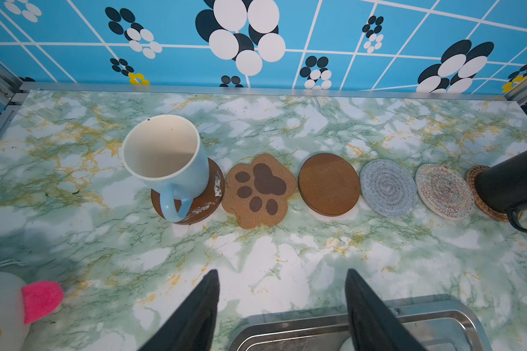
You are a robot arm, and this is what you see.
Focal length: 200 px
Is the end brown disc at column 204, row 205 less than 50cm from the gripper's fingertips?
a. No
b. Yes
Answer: b.
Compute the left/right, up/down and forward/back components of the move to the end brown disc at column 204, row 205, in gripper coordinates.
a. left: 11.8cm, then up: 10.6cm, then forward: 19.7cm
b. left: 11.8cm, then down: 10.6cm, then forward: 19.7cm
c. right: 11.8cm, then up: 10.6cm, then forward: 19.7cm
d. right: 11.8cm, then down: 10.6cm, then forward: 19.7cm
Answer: b.
